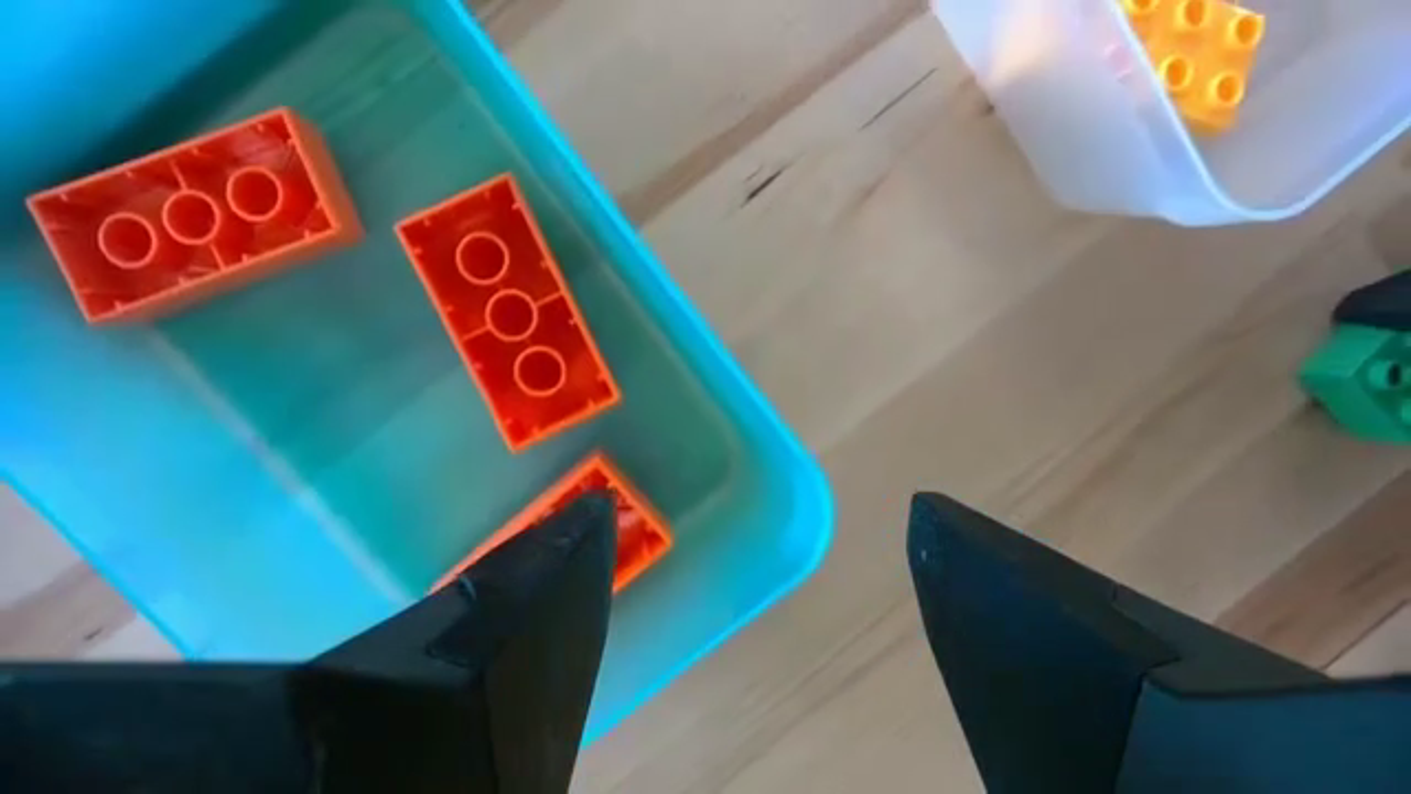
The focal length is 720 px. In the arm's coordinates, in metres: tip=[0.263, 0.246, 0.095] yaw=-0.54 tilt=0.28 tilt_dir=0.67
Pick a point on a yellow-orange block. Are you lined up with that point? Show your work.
Yellow-orange block: at (1193, 45)
Where the gripper would land: (710, 435)
Error right in the image: about 0.132 m
Error up in the image: about 0.110 m
Image right, in the arm's axes = (cos(yaw), sin(yaw)) = (cos(-0.54), sin(-0.54)) = (0.858, -0.514)
Image up, in the arm's axes = (-sin(yaw), cos(yaw)) = (0.514, 0.858)
Move = error right * image right + error up * image up = 0.132 * (0.858, -0.514) + 0.110 * (0.514, 0.858) = (0.170, 0.027) m
Target = tip + move = (0.263, 0.246) + (0.170, 0.027) = (0.433, 0.273) m
Length of the move = sqrt(0.170^2 + 0.027^2) = 0.172 m
Lined up (within 0.02 m)? 0.172 >= 0.02, so no
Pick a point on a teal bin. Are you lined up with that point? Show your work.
Teal bin: at (759, 477)
Where the gripper would land: (710, 435)
Error right in the image: about 0.015 m
Error up in the image: about -0.013 m
Image right, in the arm's axes = (cos(yaw), sin(yaw)) = (cos(-0.54), sin(-0.54)) = (0.858, -0.514)
Image up, in the arm's axes = (-sin(yaw), cos(yaw)) = (0.514, 0.858)
Move = error right * image right + error up * image up = 0.015 * (0.858, -0.514) + (-0.013) * (0.514, 0.858) = (0.006, -0.019) m
Target = tip + move = (0.263, 0.246) + (0.006, -0.019) = (0.269, 0.227) m
Length of the move = sqrt(0.006^2 + (-0.019)^2) = 0.01992 m
Lined up (within 0.02 m)? 0.01992 < 0.02, so yes
